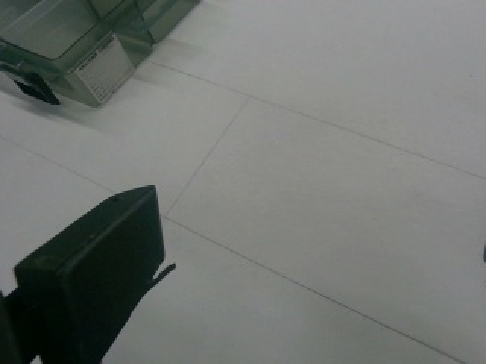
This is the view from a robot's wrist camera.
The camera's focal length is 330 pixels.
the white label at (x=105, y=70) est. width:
3.3 centimetres
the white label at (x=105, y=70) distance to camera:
20.1 centimetres
